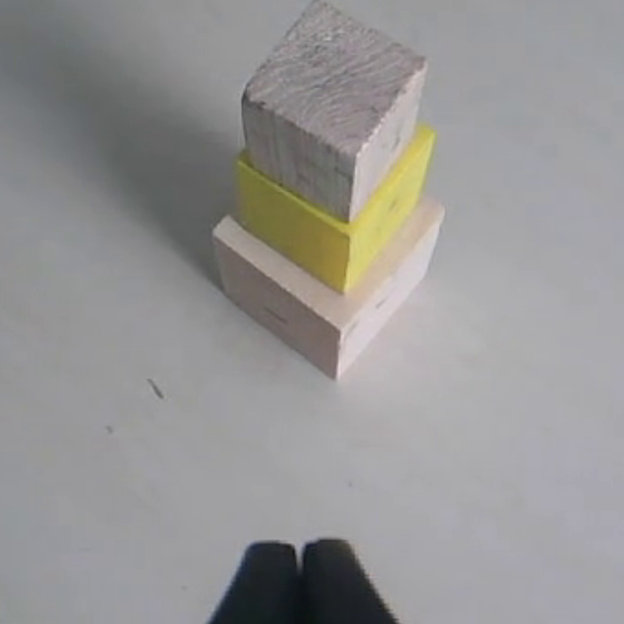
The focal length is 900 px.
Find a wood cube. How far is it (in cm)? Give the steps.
Pixel: (333, 99)
Endpoints: (282, 186), (380, 31)
Size in pixels = sqrt((380 - 282)^2 + (186 - 31)^2) = 183 px
Real size: about 6.8 cm
Depth = focal length * real size / size in pixels = 900 * 6.8 / 183 = 33.4 cm
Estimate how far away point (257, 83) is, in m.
0.32
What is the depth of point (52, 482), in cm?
47.5
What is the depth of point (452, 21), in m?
0.56
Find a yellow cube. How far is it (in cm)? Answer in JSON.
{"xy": [333, 247], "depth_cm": 37.8}
